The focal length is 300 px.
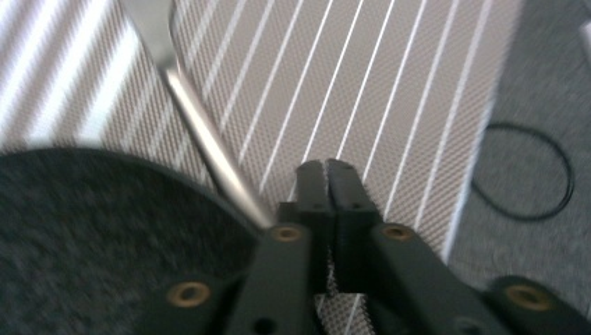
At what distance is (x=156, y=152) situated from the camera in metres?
0.131

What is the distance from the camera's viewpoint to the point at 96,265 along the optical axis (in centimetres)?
11.4

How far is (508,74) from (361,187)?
89.8 centimetres

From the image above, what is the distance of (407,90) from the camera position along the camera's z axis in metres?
0.127

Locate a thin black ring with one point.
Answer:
(523, 170)

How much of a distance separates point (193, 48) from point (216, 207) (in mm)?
79

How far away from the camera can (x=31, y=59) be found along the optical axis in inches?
5.51

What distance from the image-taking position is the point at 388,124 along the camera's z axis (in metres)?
0.126

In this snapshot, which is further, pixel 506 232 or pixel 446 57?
pixel 506 232

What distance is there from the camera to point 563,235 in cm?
72.0

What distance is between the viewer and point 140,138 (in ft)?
0.433

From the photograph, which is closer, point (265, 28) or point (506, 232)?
point (265, 28)

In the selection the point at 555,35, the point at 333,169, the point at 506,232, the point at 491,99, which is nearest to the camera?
the point at 333,169

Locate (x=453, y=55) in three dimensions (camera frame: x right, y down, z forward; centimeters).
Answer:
(6.7, -4.7, 12.7)

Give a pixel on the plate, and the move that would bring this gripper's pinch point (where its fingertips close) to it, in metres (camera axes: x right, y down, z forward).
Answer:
(91,236), offset (-0.086, 0.020, 0.002)

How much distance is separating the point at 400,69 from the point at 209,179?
9.3 centimetres

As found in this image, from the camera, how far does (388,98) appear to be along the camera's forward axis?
0.127 metres

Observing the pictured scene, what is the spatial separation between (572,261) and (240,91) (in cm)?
93.0

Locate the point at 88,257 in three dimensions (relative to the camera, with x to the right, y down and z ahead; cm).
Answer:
(-7.9, 3.4, 11.5)
